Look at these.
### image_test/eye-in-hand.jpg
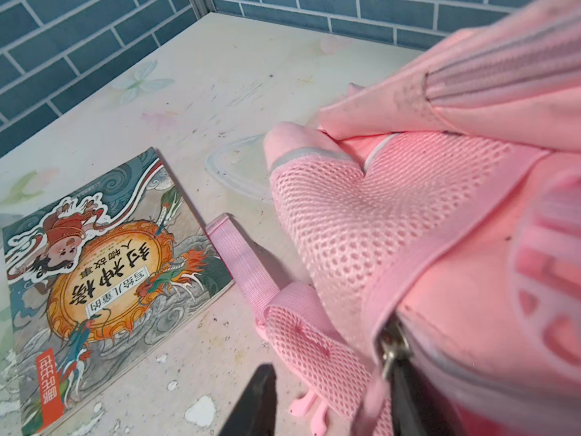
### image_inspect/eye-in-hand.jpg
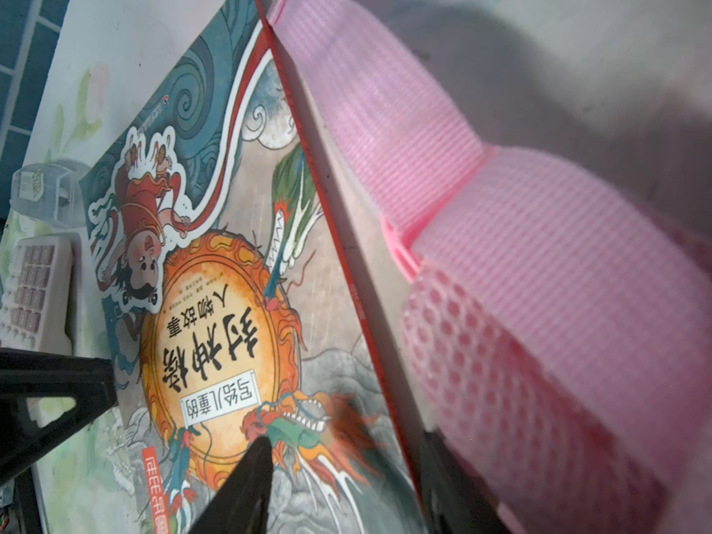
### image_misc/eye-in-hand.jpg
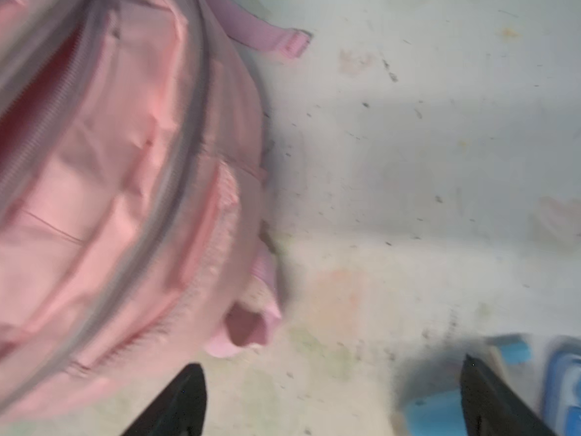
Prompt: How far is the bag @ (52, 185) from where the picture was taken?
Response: 16.1 centimetres

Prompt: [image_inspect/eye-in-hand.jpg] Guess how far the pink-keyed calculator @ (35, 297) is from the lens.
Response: 23.8 centimetres

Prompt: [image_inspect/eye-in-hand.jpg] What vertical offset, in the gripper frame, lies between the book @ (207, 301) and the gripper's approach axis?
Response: up by 1.1 centimetres

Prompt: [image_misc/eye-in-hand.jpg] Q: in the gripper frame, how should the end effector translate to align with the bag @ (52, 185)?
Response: left by 13.2 centimetres; up by 1.6 centimetres

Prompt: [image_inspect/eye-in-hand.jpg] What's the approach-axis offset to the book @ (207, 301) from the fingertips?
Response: 6.8 centimetres

